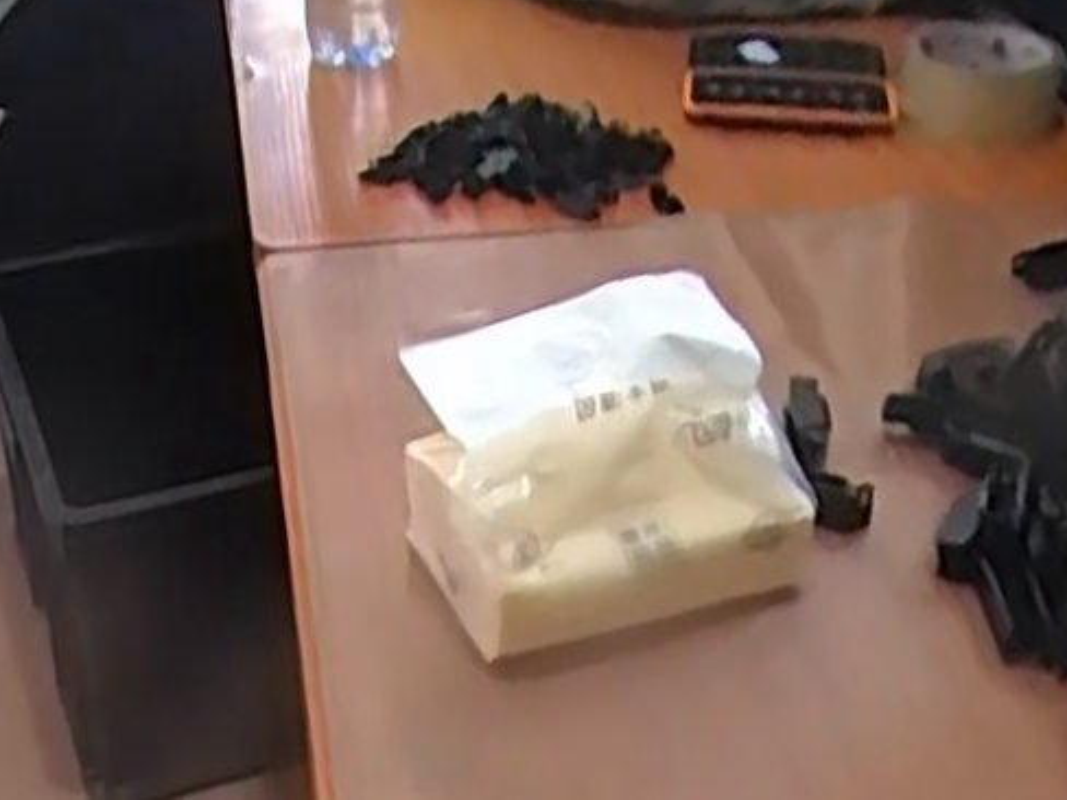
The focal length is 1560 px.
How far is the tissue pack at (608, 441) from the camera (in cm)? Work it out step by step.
Edges: (407, 538), (787, 444)
Actual span ≈ 15.5 cm
Span in pixels = √((787 − 407)² + (538 − 444)²) = 391 px
Depth = focal length × actual span ÷ span in pixels = 1560 × 15.5 ÷ 391 = 61.8 cm
